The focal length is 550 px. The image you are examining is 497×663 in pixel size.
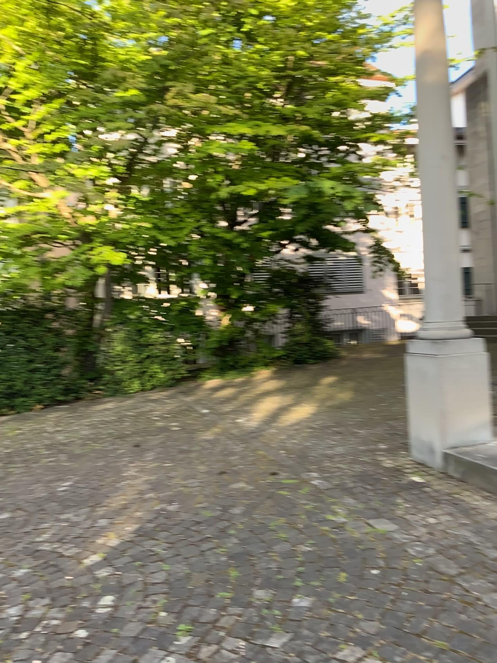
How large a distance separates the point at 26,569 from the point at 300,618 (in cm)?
156

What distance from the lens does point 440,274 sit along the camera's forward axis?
3.98 metres

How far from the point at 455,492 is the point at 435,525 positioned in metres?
0.56

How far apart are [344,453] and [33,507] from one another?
241 cm

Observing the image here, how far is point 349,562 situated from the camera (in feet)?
8.56

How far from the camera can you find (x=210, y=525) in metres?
3.21

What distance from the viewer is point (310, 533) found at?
2.97m

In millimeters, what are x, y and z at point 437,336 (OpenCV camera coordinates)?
(1384, 91, 4008)

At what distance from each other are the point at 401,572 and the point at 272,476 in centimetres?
165

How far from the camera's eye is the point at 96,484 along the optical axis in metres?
4.39

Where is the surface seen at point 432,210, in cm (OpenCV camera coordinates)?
(134, -83, 399)

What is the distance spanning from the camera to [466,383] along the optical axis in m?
3.94

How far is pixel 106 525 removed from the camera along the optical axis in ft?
11.2

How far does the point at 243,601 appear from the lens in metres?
2.36

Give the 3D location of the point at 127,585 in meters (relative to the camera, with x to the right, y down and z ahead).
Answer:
(-0.57, 1.23, 2.61)

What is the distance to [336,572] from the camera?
2521 millimetres
